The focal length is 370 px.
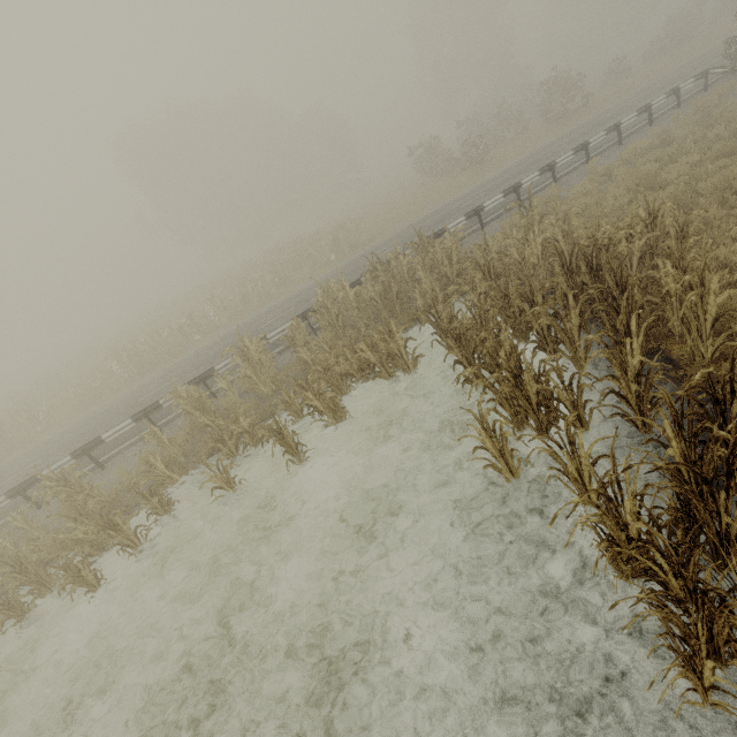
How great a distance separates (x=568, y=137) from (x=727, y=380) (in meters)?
24.2

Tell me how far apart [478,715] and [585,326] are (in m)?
6.48

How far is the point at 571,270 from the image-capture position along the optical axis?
21.8 feet

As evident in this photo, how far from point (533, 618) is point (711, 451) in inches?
101

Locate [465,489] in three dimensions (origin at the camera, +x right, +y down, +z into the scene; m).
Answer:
(1.58, 1.98, 6.00)

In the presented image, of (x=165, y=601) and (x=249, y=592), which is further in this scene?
(x=165, y=601)

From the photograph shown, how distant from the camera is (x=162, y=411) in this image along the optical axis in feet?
43.3

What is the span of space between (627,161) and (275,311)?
51.6 ft

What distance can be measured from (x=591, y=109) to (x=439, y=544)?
113 feet

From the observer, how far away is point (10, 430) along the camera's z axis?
19406mm

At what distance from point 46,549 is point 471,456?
9.88 metres

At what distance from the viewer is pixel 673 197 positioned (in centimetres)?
912

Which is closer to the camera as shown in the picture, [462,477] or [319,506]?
[462,477]

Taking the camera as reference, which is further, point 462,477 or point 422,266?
point 422,266

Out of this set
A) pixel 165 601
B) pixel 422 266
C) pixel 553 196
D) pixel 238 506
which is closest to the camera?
pixel 165 601

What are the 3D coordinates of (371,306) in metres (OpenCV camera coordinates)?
(0.09, -1.91, 11.45)

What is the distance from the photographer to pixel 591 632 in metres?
3.82

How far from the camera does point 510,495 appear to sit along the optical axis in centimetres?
550

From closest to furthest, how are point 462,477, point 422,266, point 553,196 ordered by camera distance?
point 462,477
point 422,266
point 553,196

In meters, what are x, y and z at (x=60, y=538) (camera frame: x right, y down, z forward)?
(-6.35, 3.50, 7.60)
